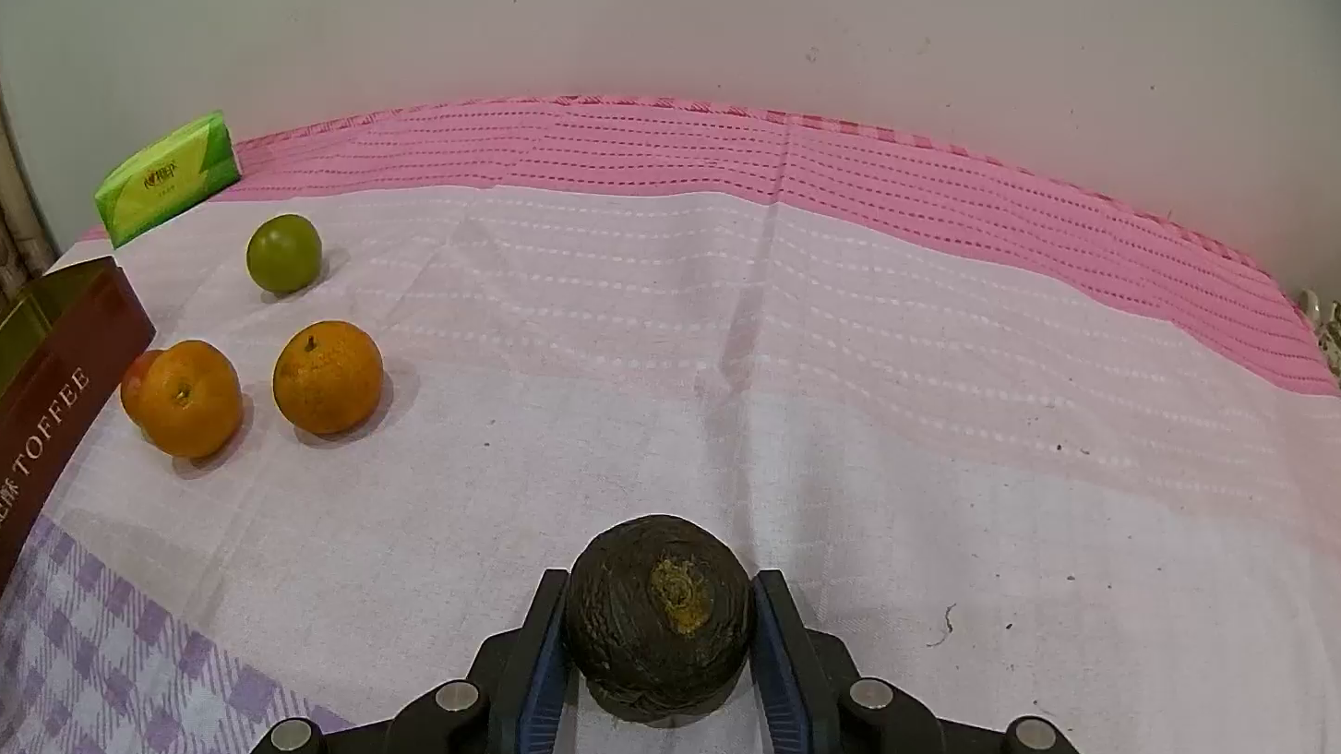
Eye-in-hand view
> Would pulling the small green fruit located at <283, 252> toward the dark avocado mean dragging it to the left in the image?
no
> From the camera's view, is it untrue that the dark avocado is not to the left of the small green fruit located at <283, 252>?
no
> With y growing downward, would a filter keeping objects whose y is smaller than the y of the dark avocado keep the small green fruit located at <283, 252>?
yes
> If you ran a tape measure from the lens to each object, which of the dark avocado or the small green fruit located at <283, 252> would give the larger reading?
the small green fruit
